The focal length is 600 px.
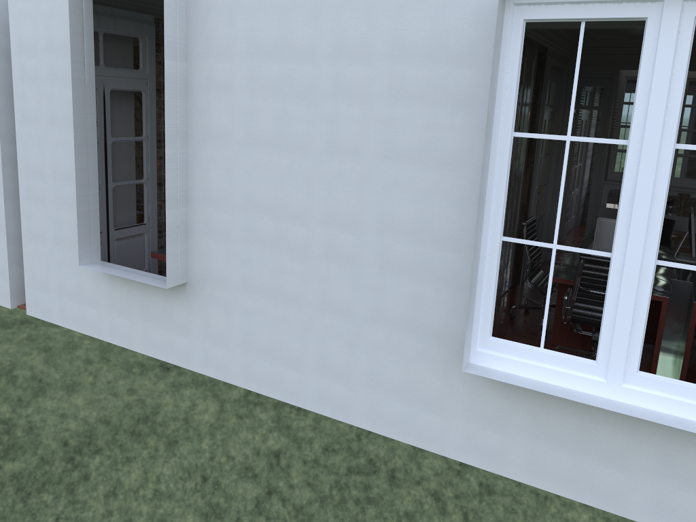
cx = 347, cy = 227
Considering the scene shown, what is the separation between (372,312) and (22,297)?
3.84 meters

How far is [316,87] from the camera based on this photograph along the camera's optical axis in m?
3.71

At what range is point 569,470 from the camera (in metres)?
3.31

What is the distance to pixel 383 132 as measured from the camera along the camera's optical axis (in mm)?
3541

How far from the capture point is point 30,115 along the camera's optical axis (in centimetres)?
509

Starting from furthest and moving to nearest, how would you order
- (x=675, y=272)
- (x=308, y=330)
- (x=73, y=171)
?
(x=675, y=272) → (x=73, y=171) → (x=308, y=330)

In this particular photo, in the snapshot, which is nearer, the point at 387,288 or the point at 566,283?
the point at 387,288

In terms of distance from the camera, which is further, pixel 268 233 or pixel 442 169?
pixel 268 233

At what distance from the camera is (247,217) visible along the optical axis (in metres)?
4.13

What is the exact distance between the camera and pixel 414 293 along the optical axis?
11.8 feet

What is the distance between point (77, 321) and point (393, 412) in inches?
118

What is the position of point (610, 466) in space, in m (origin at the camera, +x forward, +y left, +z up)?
(3.20, -1.40, -1.27)

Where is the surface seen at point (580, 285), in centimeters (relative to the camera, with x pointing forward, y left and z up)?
(470, -181, -45)

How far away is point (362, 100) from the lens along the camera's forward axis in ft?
11.7

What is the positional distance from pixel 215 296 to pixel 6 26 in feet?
10.3

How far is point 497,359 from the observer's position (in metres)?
3.27

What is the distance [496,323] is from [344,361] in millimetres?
2532

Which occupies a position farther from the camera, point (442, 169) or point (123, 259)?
point (123, 259)

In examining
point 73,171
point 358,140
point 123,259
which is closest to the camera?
point 358,140

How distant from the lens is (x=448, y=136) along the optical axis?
3350mm

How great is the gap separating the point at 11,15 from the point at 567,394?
5.10 meters

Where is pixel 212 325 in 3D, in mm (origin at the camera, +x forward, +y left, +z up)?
(4448, 1002, -728)

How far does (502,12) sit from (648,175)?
104cm
